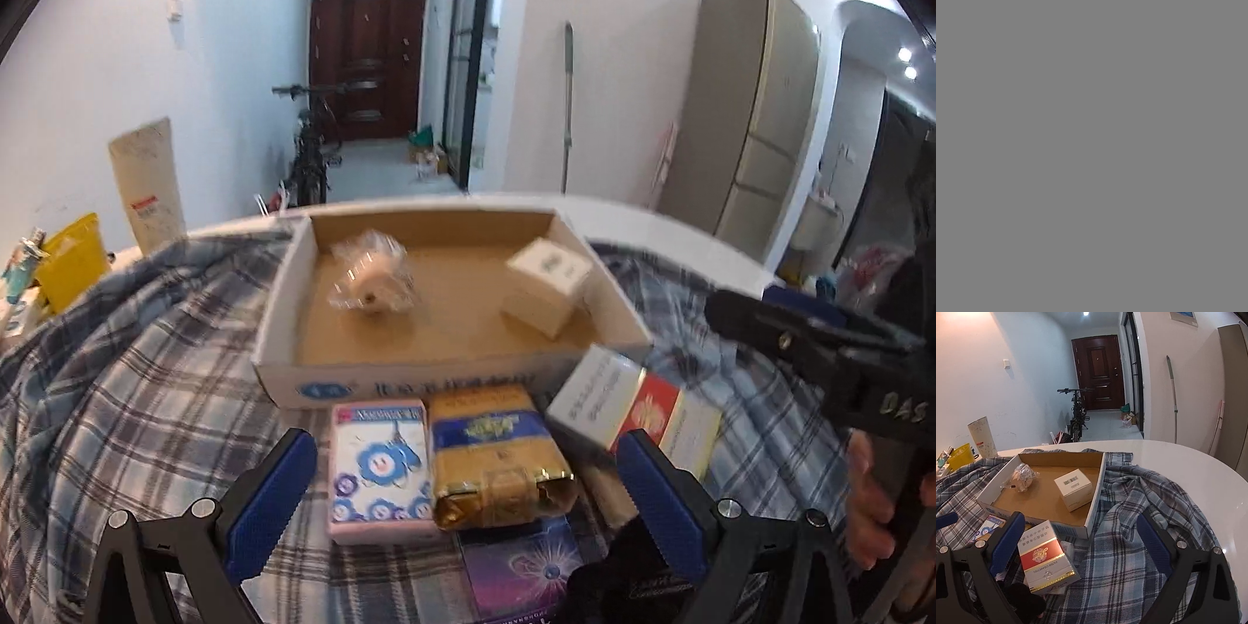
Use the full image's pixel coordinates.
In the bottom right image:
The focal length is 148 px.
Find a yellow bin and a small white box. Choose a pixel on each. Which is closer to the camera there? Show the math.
Yellow bin: pixel (960, 456), depth: about 41.2 cm
Small white box: pixel (1074, 488), depth: about 23.6 cm
Depths: 23.6 < 41.2
Closer: small white box
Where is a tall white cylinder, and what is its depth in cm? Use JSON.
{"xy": [982, 437], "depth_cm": 43.6}
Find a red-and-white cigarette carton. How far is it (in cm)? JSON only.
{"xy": [1045, 557], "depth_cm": 14.4}
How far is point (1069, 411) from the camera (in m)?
2.90
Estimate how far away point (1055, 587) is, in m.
0.12
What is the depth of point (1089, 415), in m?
3.56
